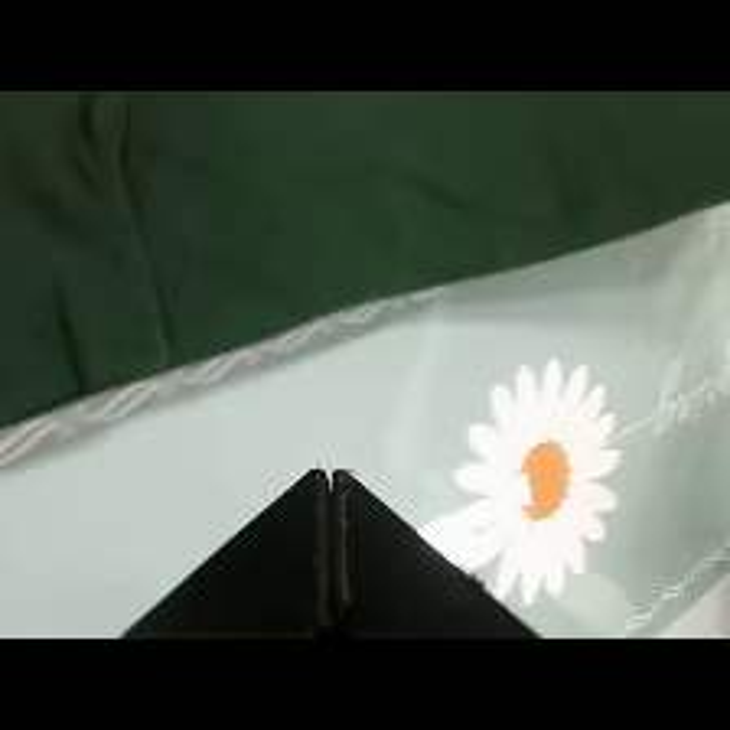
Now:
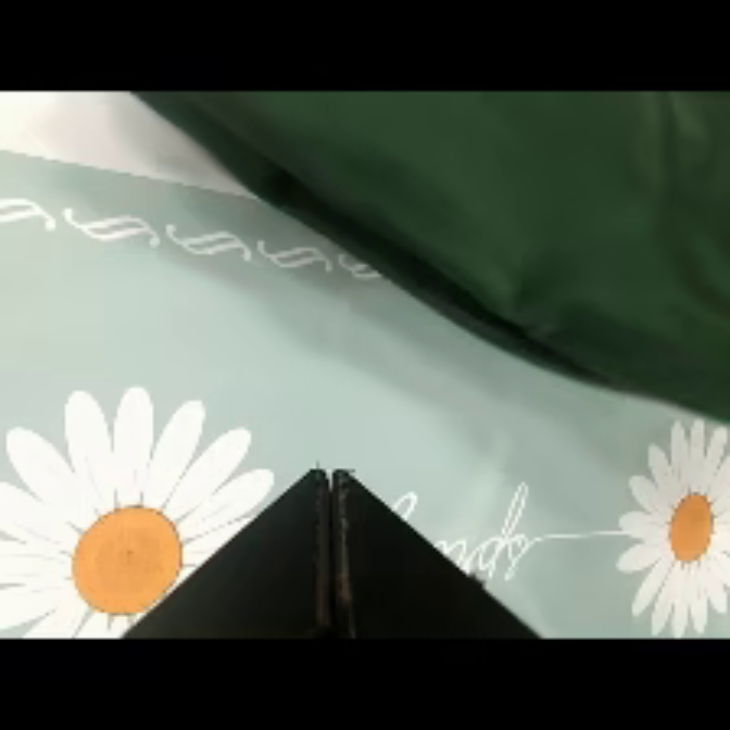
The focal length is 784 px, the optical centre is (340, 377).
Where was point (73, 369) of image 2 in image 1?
out of view
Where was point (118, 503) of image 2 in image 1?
out of view
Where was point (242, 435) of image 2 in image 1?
out of view
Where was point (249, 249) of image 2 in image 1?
out of view
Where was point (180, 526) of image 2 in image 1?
out of view
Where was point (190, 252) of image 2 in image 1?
out of view
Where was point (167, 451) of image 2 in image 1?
out of view
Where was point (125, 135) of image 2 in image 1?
out of view
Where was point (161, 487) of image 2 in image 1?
out of view
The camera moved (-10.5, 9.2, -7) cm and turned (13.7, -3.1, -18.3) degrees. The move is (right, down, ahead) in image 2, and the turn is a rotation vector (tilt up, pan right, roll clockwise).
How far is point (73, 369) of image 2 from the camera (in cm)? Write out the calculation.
In image 1: out of view, so can't triangulate
Depth by eye ≈ 25.8 cm
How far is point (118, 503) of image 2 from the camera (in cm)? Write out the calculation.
In image 1: out of view, so can't triangulate
Depth by eye ≈ 26.7 cm
